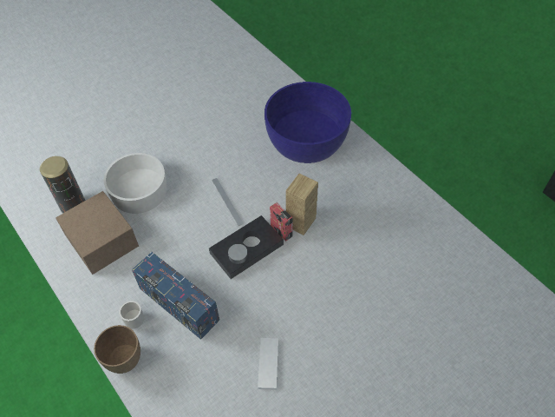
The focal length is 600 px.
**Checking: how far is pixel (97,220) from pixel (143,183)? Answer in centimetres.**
16

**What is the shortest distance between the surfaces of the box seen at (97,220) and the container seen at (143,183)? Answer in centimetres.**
1

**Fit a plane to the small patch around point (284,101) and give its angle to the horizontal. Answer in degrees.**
81

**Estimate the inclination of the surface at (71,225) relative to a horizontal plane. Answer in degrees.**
0

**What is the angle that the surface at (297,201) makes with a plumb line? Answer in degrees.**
1

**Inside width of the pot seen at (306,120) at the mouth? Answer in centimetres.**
18

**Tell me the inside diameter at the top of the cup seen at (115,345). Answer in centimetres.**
7

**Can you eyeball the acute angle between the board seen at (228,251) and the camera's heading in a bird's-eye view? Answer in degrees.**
54

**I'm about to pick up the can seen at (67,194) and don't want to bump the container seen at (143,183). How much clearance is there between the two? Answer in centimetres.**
5

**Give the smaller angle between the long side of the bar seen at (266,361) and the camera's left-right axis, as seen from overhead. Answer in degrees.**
88

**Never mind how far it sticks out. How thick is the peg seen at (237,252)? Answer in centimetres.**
4

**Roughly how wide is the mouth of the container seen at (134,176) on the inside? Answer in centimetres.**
11

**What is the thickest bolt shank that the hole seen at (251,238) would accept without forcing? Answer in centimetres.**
4

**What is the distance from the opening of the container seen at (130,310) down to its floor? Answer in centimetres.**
3

